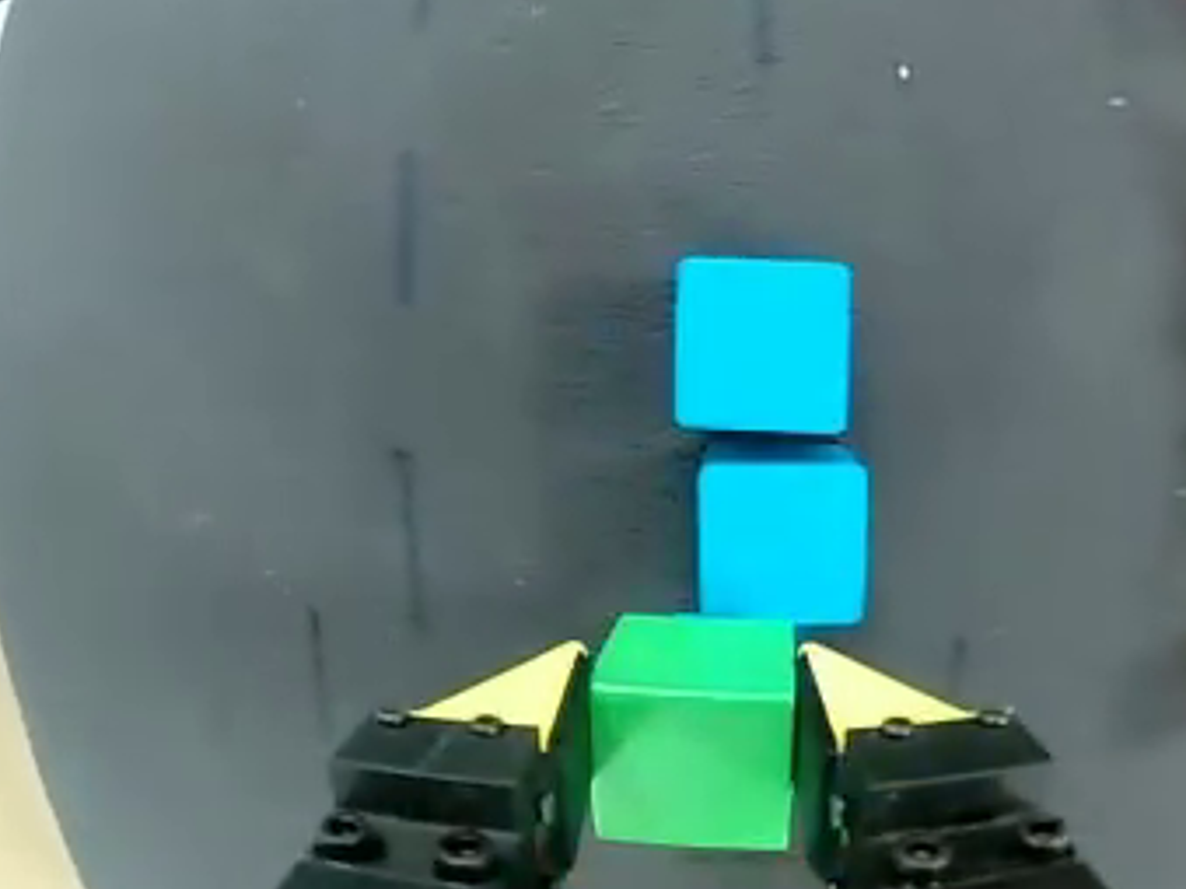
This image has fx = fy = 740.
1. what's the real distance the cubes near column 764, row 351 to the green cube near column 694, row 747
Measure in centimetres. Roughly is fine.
7
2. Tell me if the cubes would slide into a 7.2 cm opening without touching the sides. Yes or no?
yes
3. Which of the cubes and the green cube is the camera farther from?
cubes
